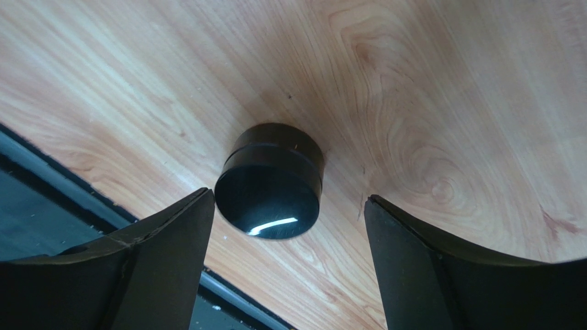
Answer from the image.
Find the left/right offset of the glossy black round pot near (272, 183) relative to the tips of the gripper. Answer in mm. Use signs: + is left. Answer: 6
